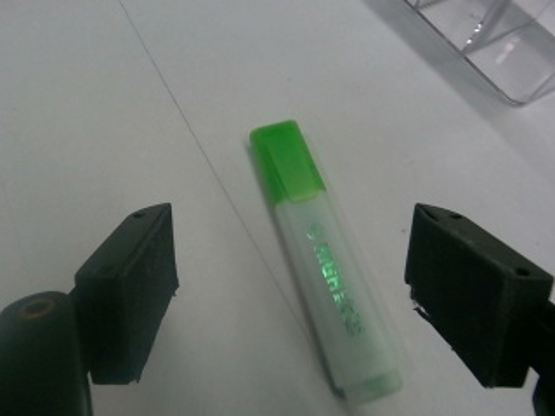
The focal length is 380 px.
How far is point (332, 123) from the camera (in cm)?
19.2
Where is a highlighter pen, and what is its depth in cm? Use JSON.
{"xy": [354, 333], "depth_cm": 13.8}
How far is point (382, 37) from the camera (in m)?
0.22
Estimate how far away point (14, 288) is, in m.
0.16
